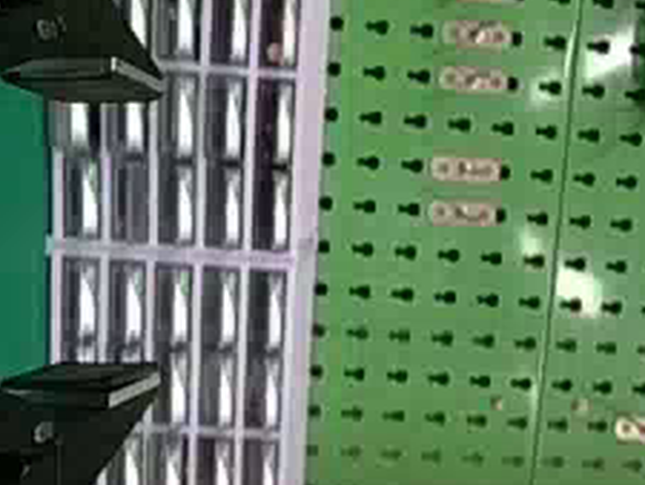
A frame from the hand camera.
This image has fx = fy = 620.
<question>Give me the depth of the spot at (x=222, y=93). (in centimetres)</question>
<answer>62.0 cm.</answer>
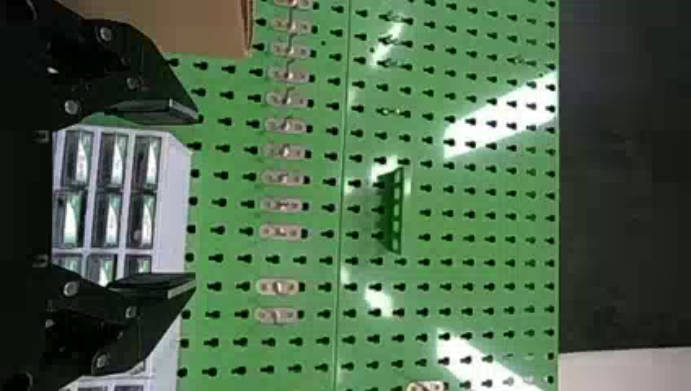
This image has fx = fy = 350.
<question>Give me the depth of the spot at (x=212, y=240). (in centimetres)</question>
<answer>70.4 cm.</answer>
